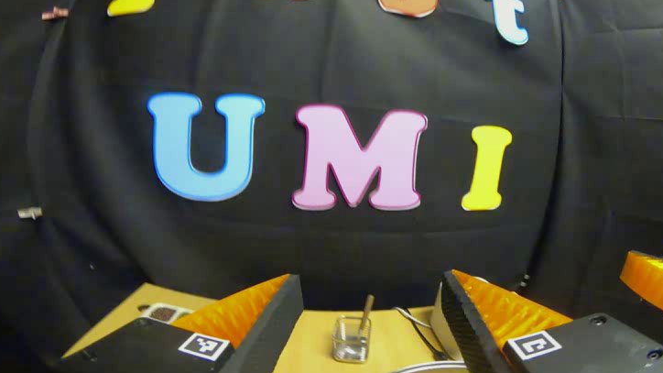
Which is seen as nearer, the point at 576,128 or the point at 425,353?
the point at 425,353

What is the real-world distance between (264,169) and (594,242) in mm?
1120

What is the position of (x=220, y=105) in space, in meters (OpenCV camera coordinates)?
(-0.294, -0.224, 0.695)

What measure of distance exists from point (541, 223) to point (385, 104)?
29.51 inches

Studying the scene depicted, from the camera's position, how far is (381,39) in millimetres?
710

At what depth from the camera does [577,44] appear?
729 mm

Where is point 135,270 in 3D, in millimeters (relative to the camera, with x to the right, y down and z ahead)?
(-627, 331, 748)

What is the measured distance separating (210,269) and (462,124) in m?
0.879

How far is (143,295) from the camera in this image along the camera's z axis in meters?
0.714

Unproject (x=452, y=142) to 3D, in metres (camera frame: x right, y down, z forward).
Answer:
(0.344, -0.135, 0.773)

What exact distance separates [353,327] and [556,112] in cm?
103.8

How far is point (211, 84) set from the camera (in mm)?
683

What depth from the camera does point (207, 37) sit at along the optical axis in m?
0.658

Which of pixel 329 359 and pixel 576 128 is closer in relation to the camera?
pixel 329 359

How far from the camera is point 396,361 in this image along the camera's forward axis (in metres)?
0.551

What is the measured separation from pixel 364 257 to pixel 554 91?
946mm

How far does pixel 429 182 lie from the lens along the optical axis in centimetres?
78.3

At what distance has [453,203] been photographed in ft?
2.625

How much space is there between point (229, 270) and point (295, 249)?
0.699ft

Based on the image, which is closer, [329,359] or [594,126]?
[329,359]

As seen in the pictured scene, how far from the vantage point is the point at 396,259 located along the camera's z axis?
0.810 metres
